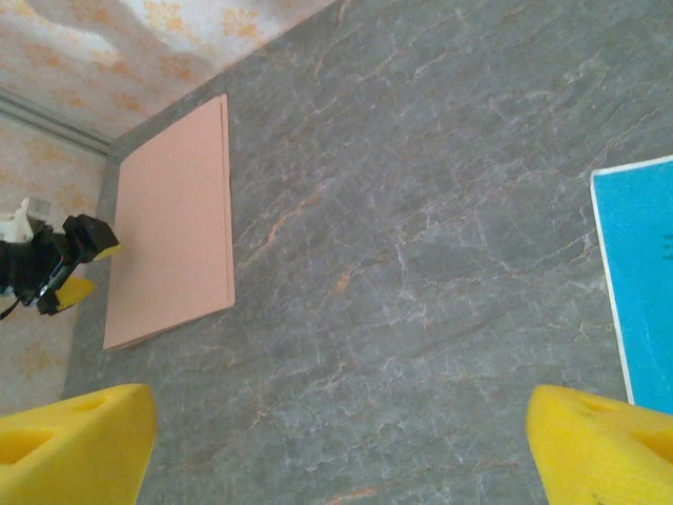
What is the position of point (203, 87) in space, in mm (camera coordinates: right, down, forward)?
(-208, -244, 619)

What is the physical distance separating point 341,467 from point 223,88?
507 mm

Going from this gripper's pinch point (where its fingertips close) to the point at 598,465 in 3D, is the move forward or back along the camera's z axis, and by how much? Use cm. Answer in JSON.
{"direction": "back", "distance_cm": 2.5}

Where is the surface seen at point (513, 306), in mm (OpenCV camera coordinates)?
(120, 40, 283)

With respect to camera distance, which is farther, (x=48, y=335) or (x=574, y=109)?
(x=48, y=335)

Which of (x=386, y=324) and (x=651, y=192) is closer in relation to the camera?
(x=651, y=192)

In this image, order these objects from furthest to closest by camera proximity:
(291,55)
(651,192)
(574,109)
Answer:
(291,55)
(574,109)
(651,192)

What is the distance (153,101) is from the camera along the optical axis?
26.92 inches

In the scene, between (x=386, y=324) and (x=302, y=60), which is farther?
(x=302, y=60)

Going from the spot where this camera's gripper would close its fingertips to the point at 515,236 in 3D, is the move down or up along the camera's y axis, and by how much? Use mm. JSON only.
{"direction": "up", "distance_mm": 44}

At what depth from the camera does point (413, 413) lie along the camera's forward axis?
0.31 metres

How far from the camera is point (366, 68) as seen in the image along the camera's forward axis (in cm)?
42.6

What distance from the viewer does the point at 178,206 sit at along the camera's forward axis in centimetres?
57.5

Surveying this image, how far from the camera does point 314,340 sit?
0.38 m

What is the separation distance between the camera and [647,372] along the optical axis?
23.1cm

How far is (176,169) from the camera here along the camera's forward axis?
1.983ft

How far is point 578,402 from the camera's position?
0.259ft

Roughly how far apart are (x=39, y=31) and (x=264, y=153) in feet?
1.21

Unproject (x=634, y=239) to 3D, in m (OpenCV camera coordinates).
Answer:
(0.181, -0.006, 0.250)

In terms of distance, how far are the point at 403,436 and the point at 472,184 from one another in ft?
0.66

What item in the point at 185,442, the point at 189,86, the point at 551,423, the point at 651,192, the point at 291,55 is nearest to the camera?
the point at 551,423

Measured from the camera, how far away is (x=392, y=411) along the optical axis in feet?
1.04

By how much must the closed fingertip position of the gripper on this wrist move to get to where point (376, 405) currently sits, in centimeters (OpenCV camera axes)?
(2.8, 8.9, 23.2)

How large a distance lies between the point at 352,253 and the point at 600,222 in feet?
0.64

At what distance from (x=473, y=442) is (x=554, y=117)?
0.24 meters

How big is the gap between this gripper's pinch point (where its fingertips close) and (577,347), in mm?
221

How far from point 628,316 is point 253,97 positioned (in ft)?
1.54
